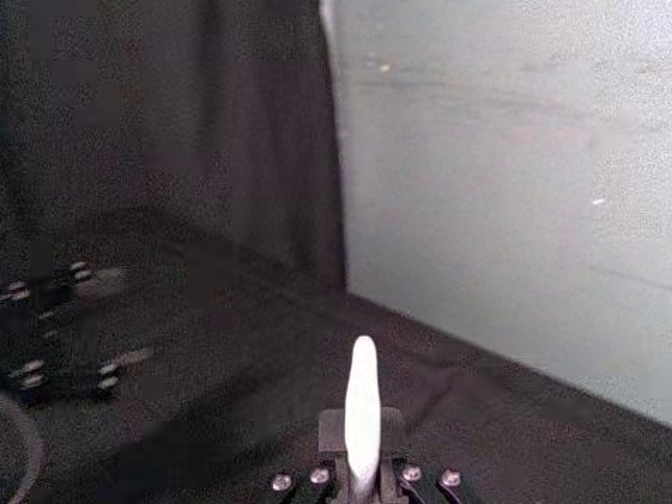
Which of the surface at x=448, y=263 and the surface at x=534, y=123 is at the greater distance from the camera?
surface at x=448, y=263
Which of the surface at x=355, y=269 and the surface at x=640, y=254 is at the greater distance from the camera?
surface at x=355, y=269
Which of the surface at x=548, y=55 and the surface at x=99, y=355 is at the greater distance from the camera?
surface at x=548, y=55
